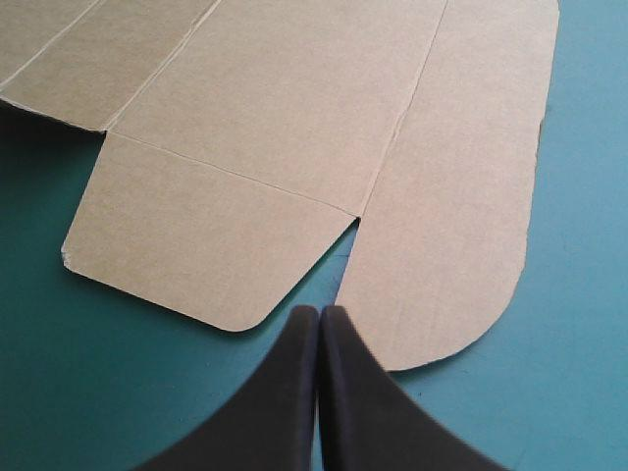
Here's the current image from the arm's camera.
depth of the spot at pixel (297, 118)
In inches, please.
13.6 inches
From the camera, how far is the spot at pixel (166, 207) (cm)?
29.9 centimetres
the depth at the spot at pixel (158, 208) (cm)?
29.8 centimetres
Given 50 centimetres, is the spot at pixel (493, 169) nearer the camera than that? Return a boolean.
true
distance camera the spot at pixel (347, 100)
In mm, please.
359 millimetres
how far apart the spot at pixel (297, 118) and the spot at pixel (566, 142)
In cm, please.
19.1 centimetres
